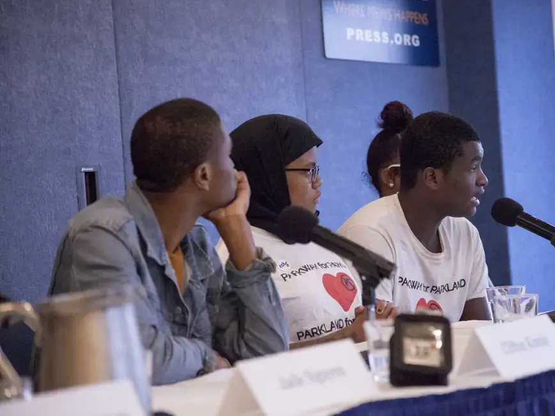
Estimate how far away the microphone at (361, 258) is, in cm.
366.7
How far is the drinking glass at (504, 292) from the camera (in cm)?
378.4
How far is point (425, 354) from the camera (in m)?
3.485
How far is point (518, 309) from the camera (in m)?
3.762
